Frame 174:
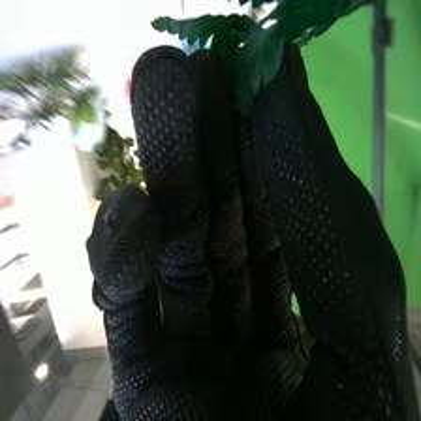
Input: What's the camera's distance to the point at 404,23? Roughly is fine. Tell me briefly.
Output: It's about 102 cm away.
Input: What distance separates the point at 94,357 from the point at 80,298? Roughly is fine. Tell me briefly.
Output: About 60 cm, straight-line.
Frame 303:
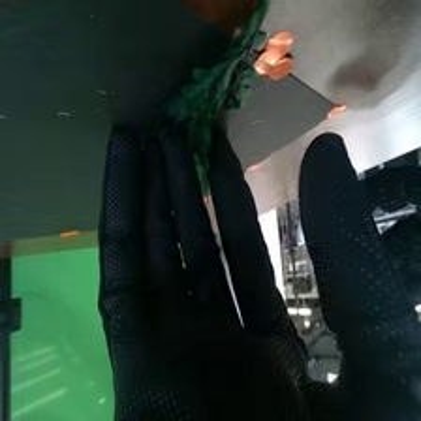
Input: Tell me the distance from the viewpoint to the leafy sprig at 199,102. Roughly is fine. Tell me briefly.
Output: About 10 cm from the camera.
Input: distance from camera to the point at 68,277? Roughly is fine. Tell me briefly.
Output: I'd estimate 113 cm.
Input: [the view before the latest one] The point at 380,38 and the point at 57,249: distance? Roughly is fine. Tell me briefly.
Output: Roughly 355 cm.
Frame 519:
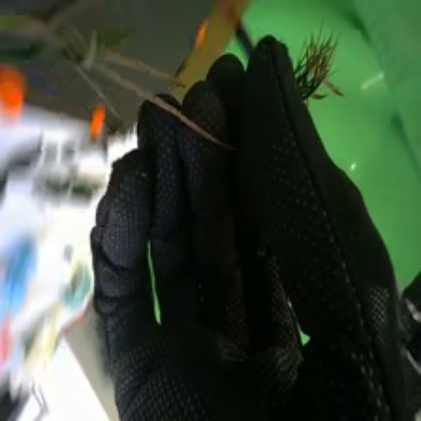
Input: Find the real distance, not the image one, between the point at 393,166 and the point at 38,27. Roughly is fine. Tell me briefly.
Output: Around 144 cm.
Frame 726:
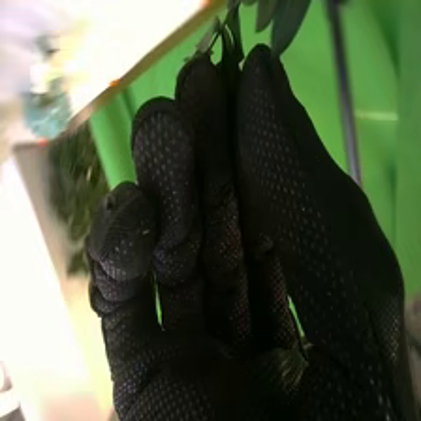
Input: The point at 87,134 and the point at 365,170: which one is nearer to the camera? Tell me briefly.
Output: the point at 365,170
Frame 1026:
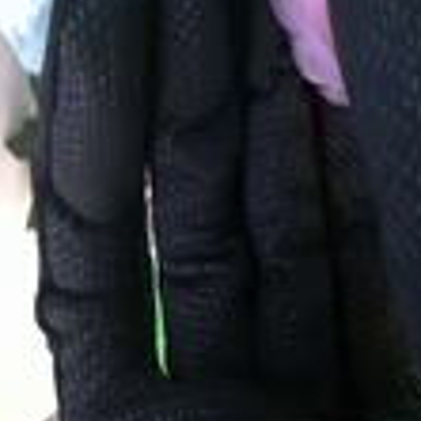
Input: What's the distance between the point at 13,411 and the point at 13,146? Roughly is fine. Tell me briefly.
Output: Around 100 cm, point to point.
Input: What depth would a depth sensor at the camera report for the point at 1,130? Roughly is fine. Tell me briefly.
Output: 272 cm.
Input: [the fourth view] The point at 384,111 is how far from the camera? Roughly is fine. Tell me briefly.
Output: About 104 cm from the camera.
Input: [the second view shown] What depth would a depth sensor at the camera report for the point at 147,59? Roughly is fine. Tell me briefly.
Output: Close to 9 cm.
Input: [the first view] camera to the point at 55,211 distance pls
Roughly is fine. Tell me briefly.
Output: I'd estimate 278 cm.
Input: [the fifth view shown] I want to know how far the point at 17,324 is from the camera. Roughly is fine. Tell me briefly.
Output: Around 299 cm.
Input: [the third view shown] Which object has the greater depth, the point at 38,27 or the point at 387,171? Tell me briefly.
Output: The more distant is the point at 387,171.
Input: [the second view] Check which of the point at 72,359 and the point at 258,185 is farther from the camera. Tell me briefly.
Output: The point at 72,359, it's more distant.
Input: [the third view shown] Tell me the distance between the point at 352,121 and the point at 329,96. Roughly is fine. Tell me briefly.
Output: 14 cm or so.
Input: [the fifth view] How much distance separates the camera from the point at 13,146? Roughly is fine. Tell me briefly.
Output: It's roughly 279 cm from the lens.
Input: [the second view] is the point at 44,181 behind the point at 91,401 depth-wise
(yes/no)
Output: no
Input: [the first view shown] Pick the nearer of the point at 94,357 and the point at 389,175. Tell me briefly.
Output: Looks like the point at 389,175.
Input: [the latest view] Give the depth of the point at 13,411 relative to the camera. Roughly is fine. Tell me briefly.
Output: Around 306 cm.
